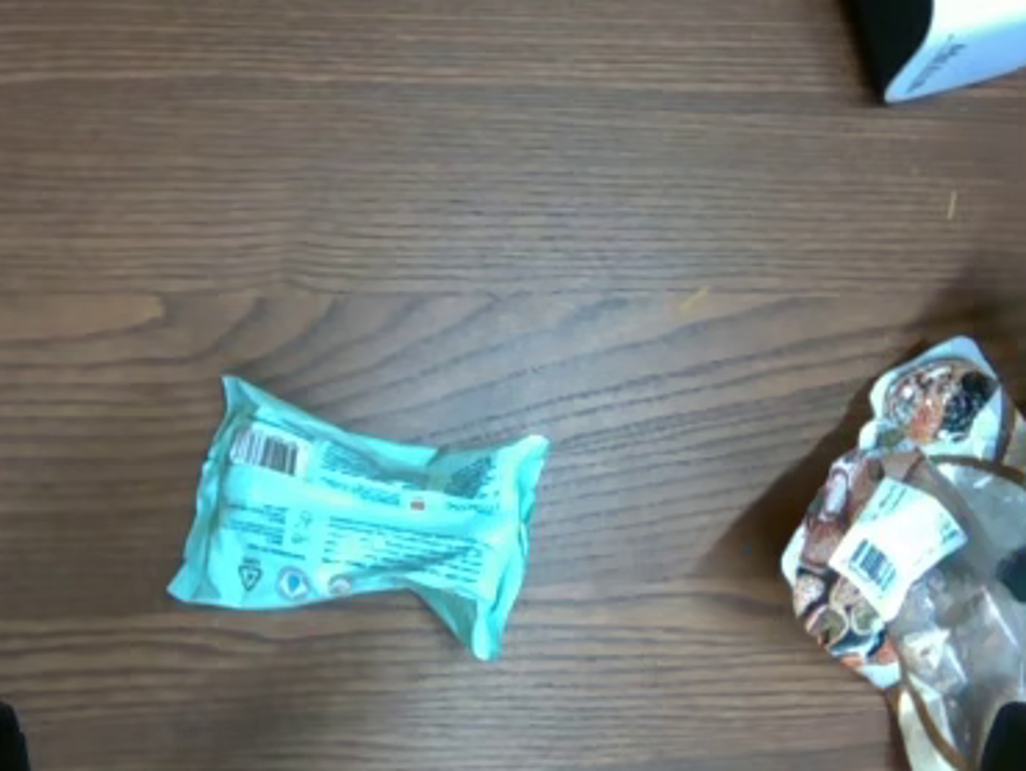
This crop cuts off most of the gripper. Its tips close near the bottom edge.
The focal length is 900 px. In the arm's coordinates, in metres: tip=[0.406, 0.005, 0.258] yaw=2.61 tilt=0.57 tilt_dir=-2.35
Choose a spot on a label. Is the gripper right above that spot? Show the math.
Label: pixel (908, 533)
Spot straight below the gripper: (381, 589)
Offset right in the picture ≈ 0.202 m
Offset up in the picture ≈ 0.022 m
Picture right, in the arm's axes = (cos(yaw), sin(yaw)) = (cos(2.61), sin(2.61)) = (-0.862, 0.507)
Picture up, in the arm's axes = (-sin(yaw), cos(yaw)) = (-0.507, -0.862)
Move = offset right · picture right + offset up · picture up = 0.202 · (-0.862, 0.507) + 0.022 · (-0.507, -0.862) = (-0.185, 0.083) m
Target = tip + move = (0.406, 0.005) + (-0.185, 0.083) = (0.221, 0.088) m
Length of the move = √((-0.185)² + 0.083²) = 0.203 m
Lined up (within 0.02 m)? 0.203 ≥ 0.02, so no
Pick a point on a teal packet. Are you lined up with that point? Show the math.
Teal packet: pixel (339, 514)
Spot straight below the gripper: (381, 589)
Offset right in the picture ≈ -0.016 m
Offset up in the picture ≈ 0.027 m
Picture right, in the arm's axes = (cos(yaw), sin(yaw)) = (cos(2.61), sin(2.61)) = (-0.862, 0.507)
Picture up, in the arm's axes = (-sin(yaw), cos(yaw)) = (-0.507, -0.862)
Move = offset right · picture right + offset up · picture up = -0.016 · (-0.862, 0.507) + 0.027 · (-0.507, -0.862) = (0.000, -0.031) m
Target = tip + move = (0.406, 0.005) + (0.000, -0.031) = (0.406, -0.026) m
Length of the move = √(0.000² + (-0.031)²) = 0.031 m
Lined up (within 0.02 m)? 0.031 ≥ 0.02, so no
